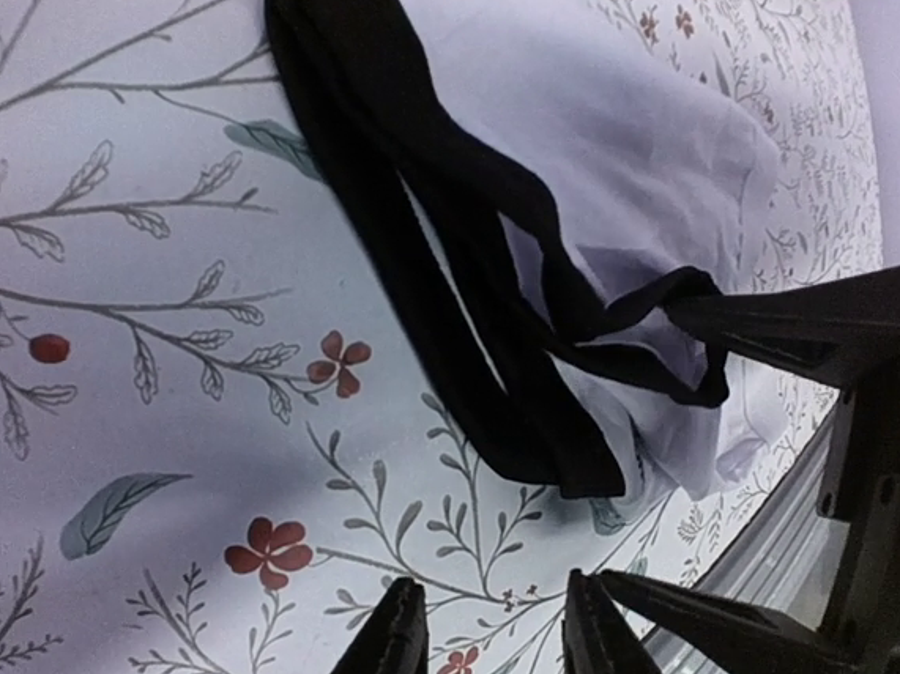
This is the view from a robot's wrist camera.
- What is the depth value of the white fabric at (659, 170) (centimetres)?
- 17.3 cm
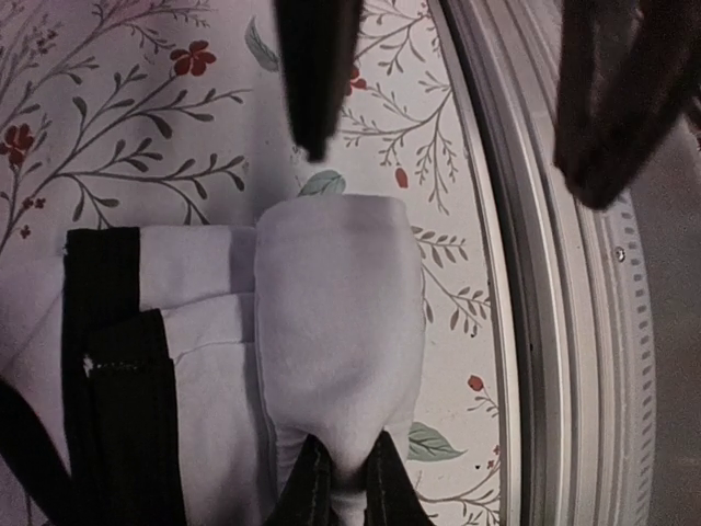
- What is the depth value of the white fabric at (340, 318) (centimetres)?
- 8.4 cm
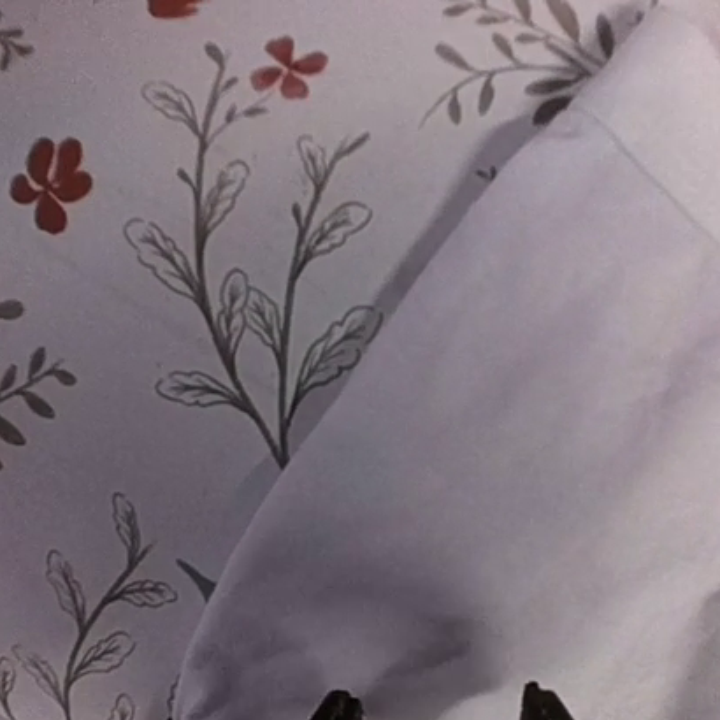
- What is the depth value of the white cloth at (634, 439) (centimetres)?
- 10.5 cm
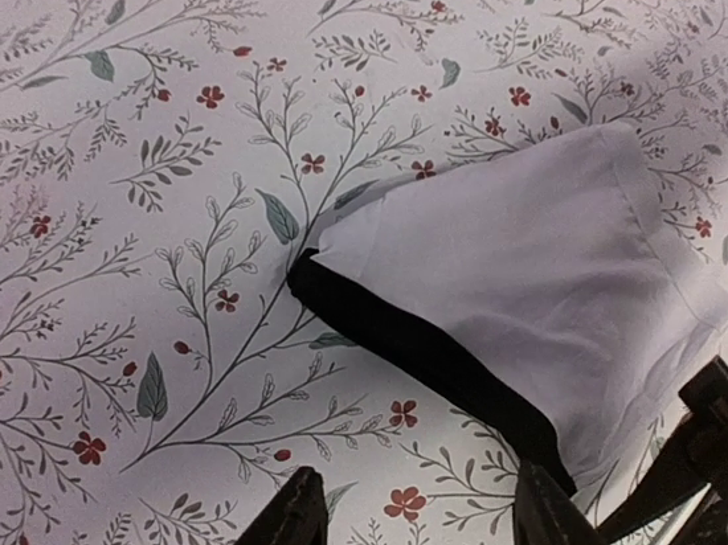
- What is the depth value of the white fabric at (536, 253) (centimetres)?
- 24.1 cm
